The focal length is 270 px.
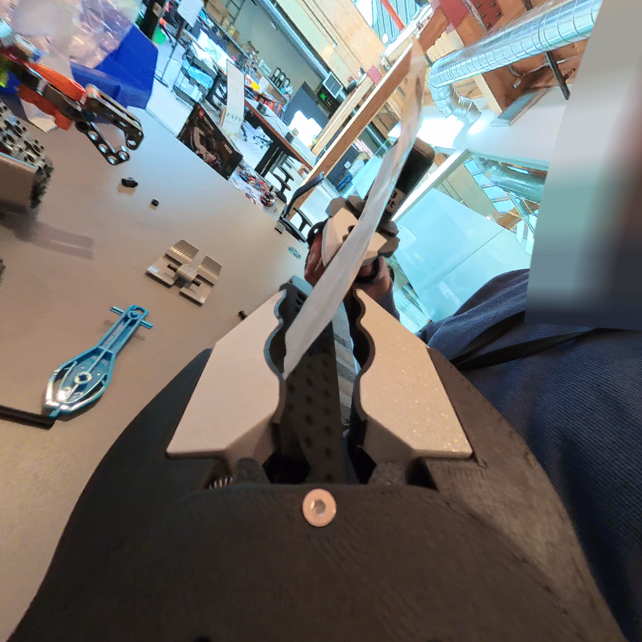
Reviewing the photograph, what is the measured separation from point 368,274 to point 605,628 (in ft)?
0.909

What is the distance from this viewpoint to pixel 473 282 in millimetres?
2496

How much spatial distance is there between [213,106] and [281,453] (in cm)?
631.1

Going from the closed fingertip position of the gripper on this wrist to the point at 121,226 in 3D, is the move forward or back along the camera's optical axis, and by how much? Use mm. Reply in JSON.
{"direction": "forward", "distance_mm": 110}

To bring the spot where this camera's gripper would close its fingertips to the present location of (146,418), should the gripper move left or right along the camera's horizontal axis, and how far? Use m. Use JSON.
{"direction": "left", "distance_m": 0.045}

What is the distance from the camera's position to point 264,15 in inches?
192.68

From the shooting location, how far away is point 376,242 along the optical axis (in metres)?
0.278

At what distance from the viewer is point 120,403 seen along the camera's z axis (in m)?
0.167

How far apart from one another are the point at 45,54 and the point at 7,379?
31.1 cm

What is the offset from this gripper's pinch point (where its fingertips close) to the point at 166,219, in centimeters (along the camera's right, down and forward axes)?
(-18.3, -10.4, 16.6)

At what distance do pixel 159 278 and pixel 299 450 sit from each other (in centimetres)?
19.6

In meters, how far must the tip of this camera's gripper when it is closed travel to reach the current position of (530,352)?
0.239

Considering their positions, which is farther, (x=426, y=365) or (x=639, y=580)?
(x=639, y=580)

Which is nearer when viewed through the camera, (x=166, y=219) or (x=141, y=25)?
(x=166, y=219)

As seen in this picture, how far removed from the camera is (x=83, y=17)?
0.264 meters

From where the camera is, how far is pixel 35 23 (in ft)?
0.770

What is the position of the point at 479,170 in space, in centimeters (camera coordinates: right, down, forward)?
(226.3, -214.8, 384.1)

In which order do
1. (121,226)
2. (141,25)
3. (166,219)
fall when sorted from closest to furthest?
1. (121,226)
2. (166,219)
3. (141,25)

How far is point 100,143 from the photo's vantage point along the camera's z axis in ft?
0.605

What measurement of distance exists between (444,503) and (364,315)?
0.233 feet

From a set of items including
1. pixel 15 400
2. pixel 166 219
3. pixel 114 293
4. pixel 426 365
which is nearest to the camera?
pixel 426 365

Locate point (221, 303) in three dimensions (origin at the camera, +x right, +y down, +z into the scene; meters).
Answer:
(-0.107, -0.019, 0.292)

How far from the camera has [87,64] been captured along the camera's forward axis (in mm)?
300

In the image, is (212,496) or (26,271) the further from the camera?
(26,271)

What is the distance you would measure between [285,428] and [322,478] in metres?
0.048

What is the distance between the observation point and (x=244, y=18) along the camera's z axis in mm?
4894

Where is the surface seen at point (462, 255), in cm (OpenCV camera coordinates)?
(140.6, -64.6, 267.4)
